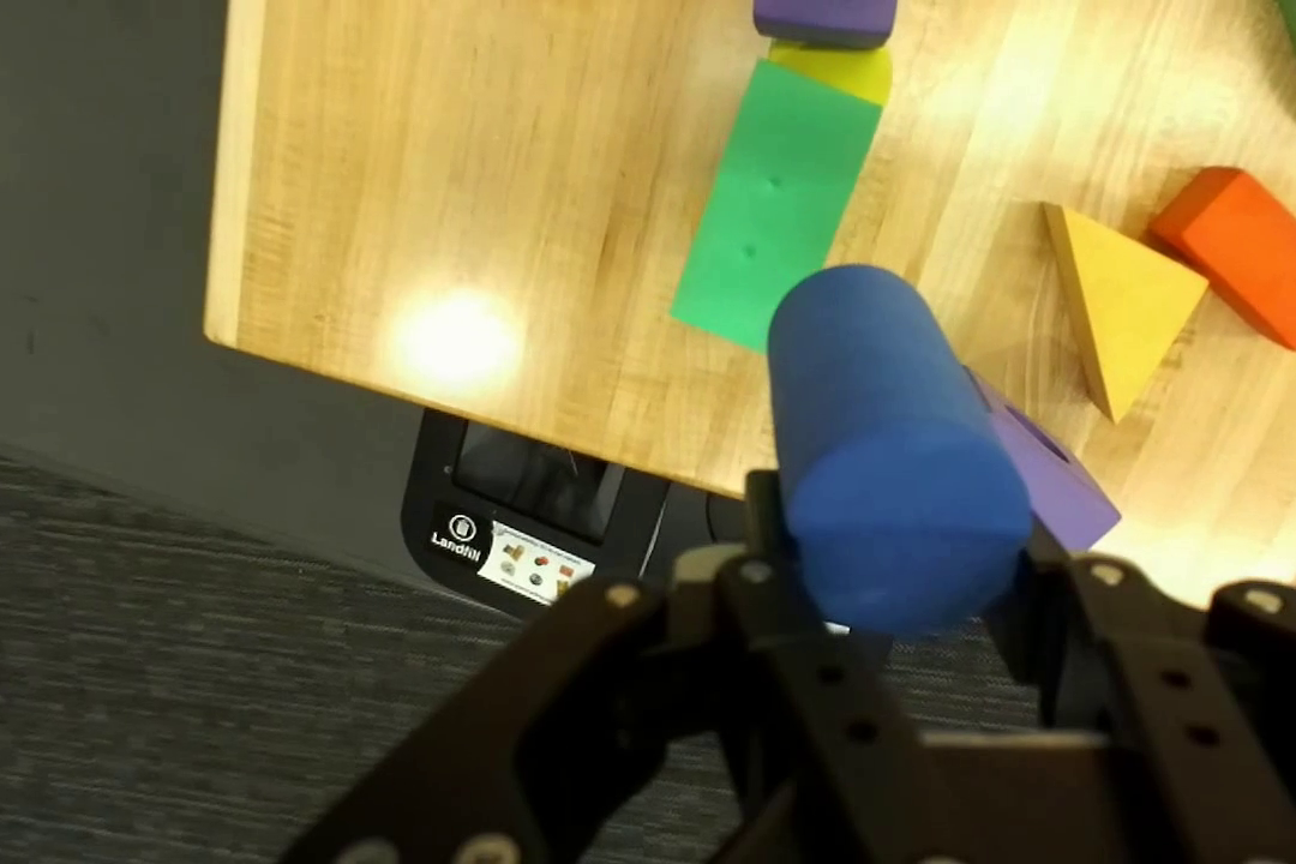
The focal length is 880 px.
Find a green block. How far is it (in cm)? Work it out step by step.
Position in the image: (797, 148)
Edge pixels: (722, 336), (822, 84)
Size in pixels = √((822 - 722)² + (336 - 84)²) = 271 px
True size ≈ 7.4 cm
Distance from the camera = focal length · true size / size in pixels = 880 · 7.4 / 271 = 24.0 cm
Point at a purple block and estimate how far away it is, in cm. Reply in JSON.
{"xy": [1074, 511], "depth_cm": 37.6}
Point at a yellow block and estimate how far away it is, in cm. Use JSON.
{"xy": [1133, 292], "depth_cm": 38.3}
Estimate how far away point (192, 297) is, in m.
1.576
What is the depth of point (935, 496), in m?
0.139
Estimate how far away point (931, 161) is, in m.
0.414
